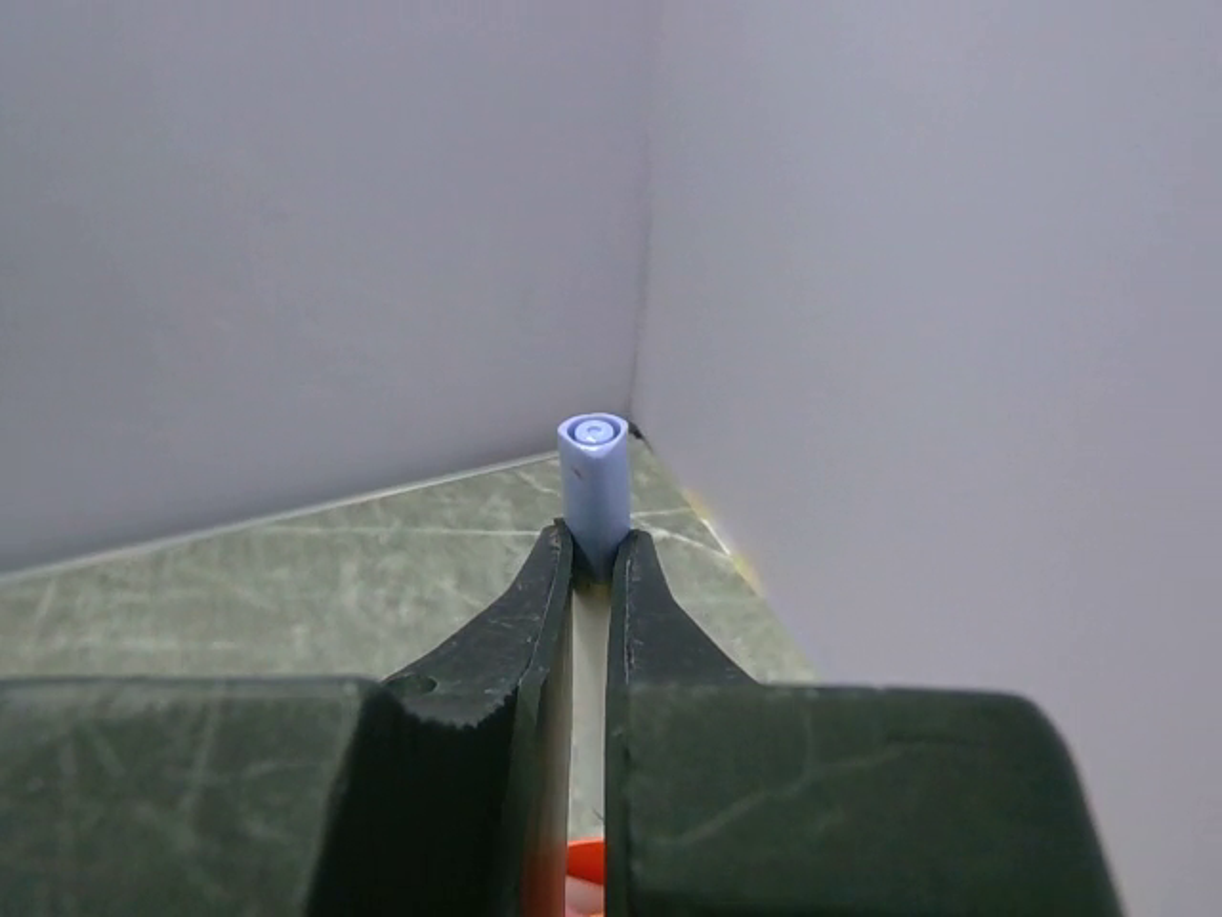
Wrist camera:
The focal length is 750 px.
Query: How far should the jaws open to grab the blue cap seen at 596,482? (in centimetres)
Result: 1.1cm
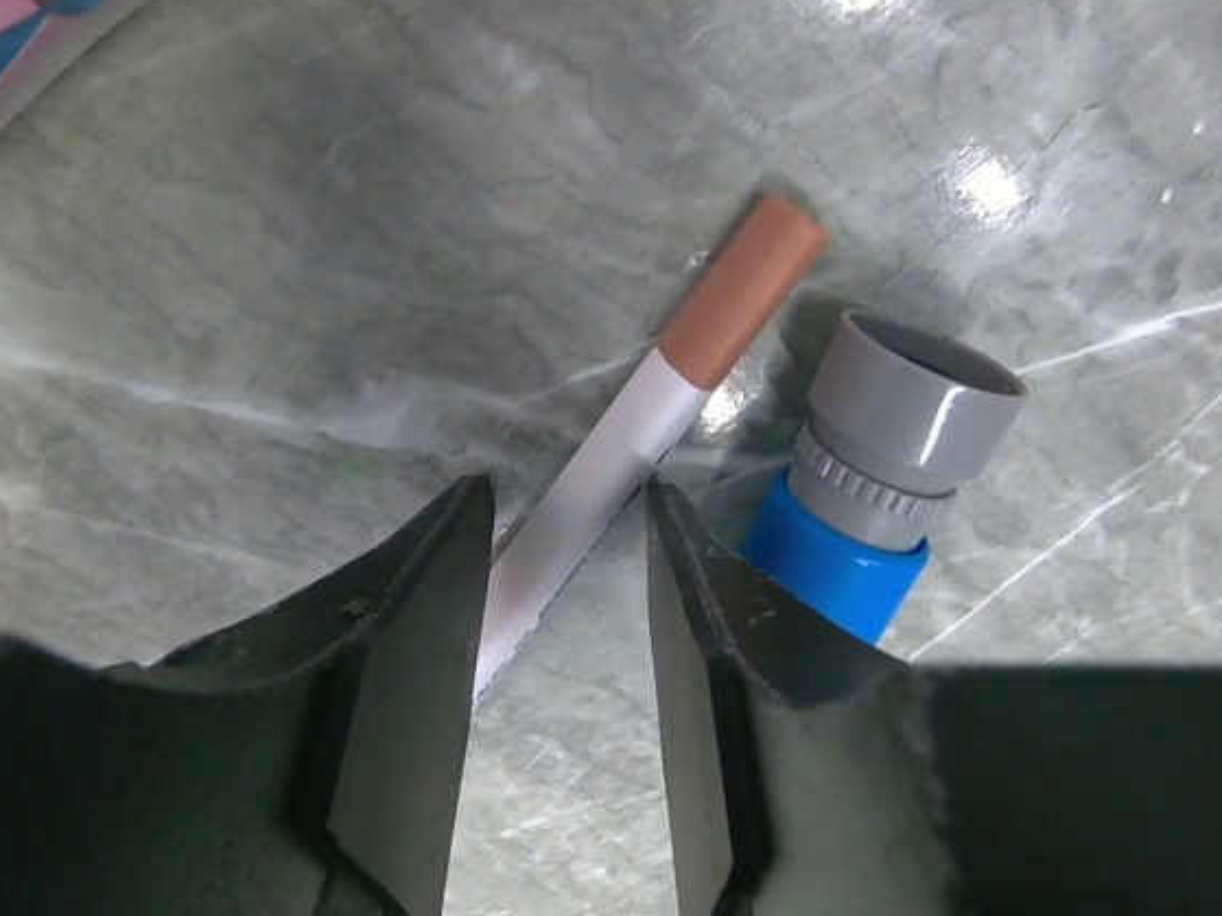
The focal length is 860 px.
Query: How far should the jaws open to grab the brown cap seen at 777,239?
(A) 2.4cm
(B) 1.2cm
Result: (B) 1.2cm
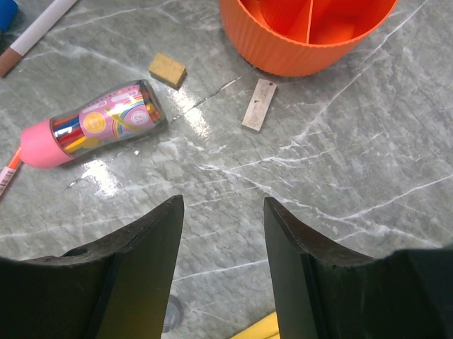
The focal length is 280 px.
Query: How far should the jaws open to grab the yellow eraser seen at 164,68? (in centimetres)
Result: 2.4cm
